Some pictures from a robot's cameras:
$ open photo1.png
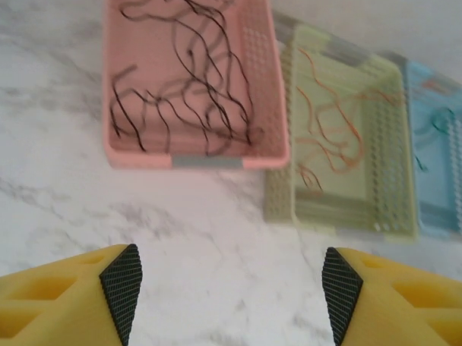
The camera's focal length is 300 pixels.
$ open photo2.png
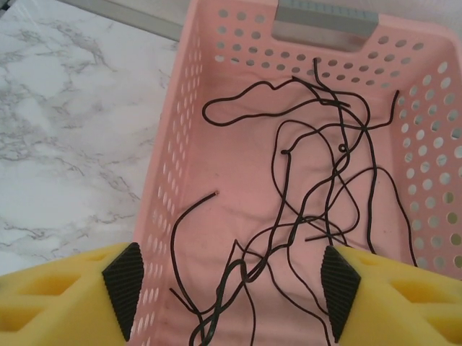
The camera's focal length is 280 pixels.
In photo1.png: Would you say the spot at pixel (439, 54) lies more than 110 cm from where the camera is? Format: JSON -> {"answer": false}
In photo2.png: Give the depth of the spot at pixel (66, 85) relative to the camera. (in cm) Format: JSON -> {"answer_cm": 26.7}
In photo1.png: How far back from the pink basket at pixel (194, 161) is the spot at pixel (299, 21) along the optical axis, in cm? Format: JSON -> {"answer_cm": 19.7}
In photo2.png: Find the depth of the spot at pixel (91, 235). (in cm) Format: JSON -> {"answer_cm": 22.2}
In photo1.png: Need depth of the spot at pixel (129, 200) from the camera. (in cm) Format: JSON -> {"answer_cm": 35.4}
